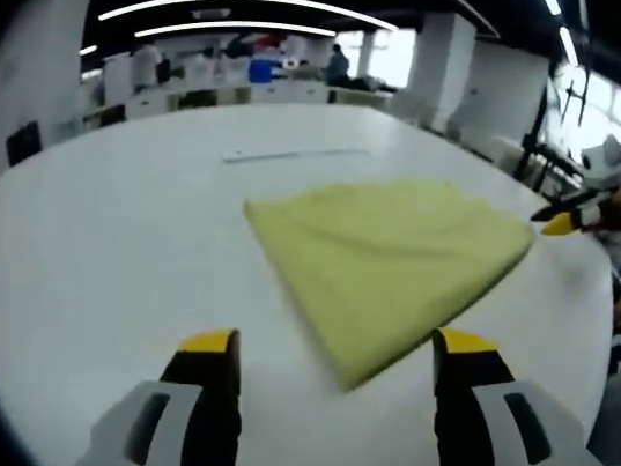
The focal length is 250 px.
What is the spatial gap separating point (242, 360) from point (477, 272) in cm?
22.7

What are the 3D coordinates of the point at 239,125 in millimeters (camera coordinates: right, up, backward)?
(-185, 271, -567)

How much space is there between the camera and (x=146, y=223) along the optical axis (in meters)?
0.228

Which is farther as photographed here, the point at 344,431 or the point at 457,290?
the point at 457,290

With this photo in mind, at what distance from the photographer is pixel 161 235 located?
0.712 feet

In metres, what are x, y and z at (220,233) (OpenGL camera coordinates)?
(-0.088, 0.000, -0.229)

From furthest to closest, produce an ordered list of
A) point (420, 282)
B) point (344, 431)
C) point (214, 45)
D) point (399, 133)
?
point (214, 45), point (399, 133), point (420, 282), point (344, 431)

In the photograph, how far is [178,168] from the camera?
1.129 ft

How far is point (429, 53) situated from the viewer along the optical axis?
316.1 cm

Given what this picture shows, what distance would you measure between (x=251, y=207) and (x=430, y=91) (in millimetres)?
4555

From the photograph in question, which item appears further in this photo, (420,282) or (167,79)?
(167,79)

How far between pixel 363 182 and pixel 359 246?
0.513 feet

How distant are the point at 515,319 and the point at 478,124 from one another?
4924mm

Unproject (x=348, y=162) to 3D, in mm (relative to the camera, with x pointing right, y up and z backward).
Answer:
(65, 122, -408)

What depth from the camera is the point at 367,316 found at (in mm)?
165

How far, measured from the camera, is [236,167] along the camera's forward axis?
13.97 inches

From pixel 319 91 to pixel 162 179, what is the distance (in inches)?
91.27

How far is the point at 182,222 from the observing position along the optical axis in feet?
0.774

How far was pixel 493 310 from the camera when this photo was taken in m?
0.169

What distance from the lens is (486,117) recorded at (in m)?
3.299

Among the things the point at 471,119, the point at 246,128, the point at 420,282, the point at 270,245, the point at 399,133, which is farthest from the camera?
the point at 471,119

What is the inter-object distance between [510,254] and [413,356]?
21.1cm

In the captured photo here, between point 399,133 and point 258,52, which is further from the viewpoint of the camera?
point 258,52
